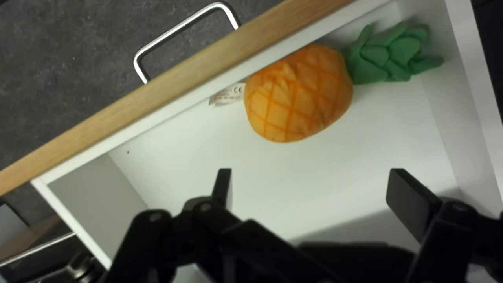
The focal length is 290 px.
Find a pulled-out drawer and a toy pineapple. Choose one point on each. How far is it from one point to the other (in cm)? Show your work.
Pulled-out drawer: at (177, 160), depth ≈ 36.6 cm
Toy pineapple: at (299, 94), depth ≈ 23.4 cm
Difference in the image plane ≈ 14.8 cm
Depth difference = 36.6 - 23.4 = 13.2 cm
Straight-line distance = √(difference in the image plane² + depth difference²) = √(14.8² + 13.2²) = 19.8 cm
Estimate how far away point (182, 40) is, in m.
1.05
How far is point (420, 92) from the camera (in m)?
0.30
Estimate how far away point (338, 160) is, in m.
0.34
